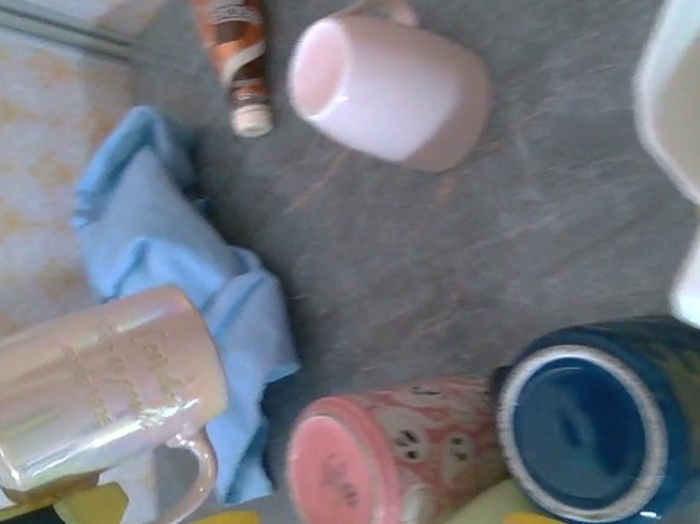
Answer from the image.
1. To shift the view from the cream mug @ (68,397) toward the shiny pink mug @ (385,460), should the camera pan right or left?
Right
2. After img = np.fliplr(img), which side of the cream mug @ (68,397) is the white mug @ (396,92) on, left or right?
Left
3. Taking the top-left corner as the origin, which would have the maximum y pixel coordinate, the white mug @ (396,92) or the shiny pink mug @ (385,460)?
The shiny pink mug
